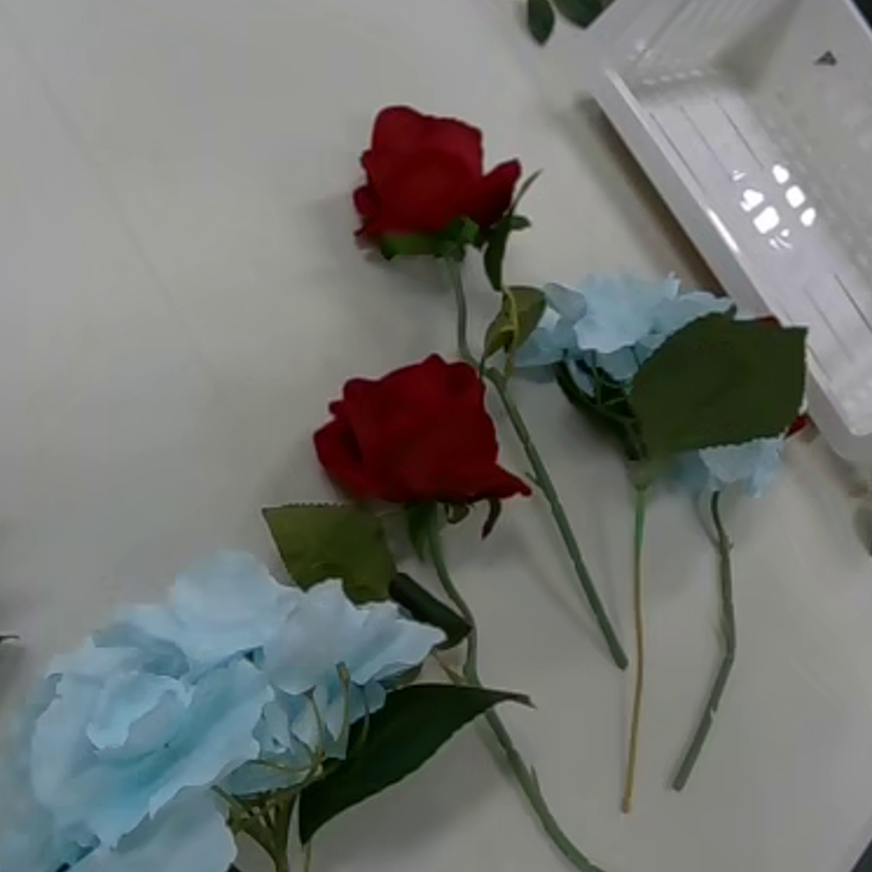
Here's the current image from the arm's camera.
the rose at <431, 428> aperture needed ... 7.8 centimetres
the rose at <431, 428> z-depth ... 39.9 centimetres
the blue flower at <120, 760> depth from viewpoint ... 27.3 centimetres
